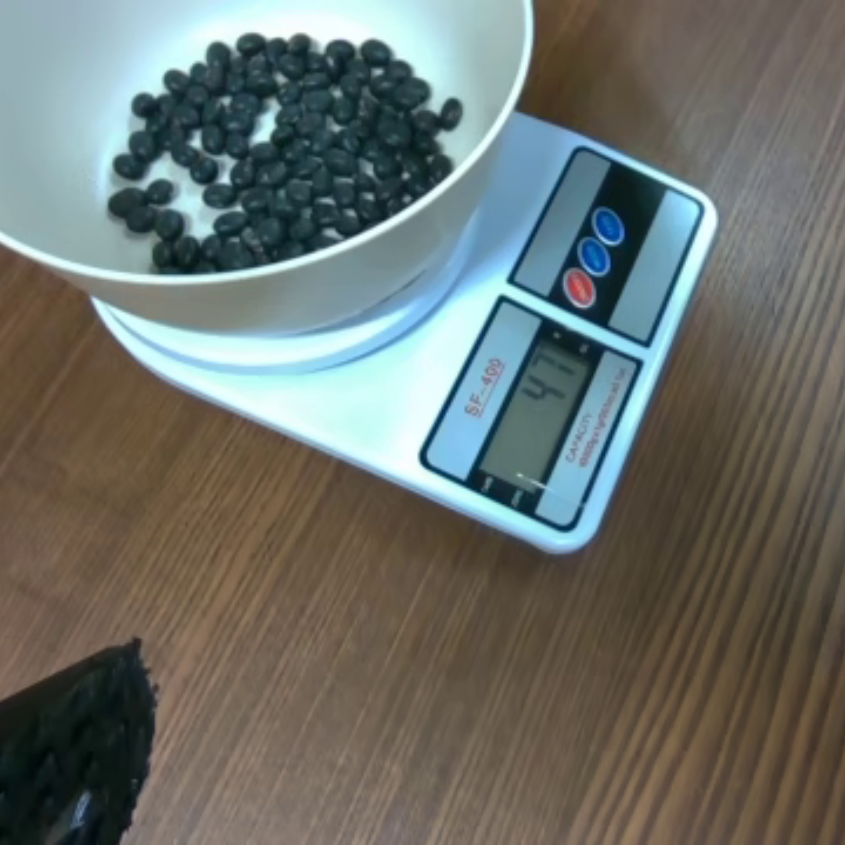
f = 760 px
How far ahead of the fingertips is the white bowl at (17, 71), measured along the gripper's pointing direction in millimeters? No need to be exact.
184
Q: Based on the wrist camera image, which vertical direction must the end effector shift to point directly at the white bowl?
up
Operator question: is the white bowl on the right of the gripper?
Nope.
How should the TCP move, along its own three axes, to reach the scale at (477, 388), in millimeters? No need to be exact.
left: 15, down: 29, forward: 165
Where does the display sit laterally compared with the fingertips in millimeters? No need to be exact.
right: 11
